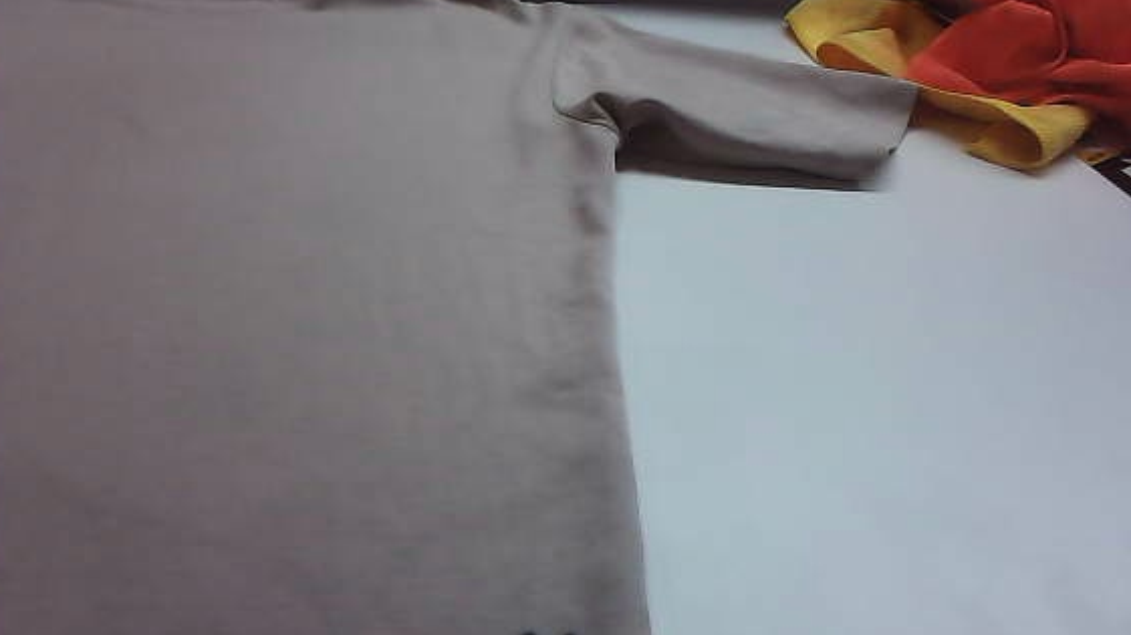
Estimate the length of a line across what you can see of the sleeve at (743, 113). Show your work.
Real size ≈ 21.0 cm
Edge pixels: (554, 71), (893, 147)
Size in pixels = √((893 - 554)² + (147 - 71)²) = 347 px
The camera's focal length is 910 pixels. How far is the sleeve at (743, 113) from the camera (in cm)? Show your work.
Distance = focal length · real size / size in pixels = 910 · 21.0 / 347 = 55.1 cm
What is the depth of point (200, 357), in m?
0.318
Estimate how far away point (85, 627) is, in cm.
22.9
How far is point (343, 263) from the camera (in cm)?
37.4
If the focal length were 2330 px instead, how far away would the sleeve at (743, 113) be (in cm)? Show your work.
Distance = focal length · real size / size in pixels = 2330 · 21.0 / 347 = 141.0 cm
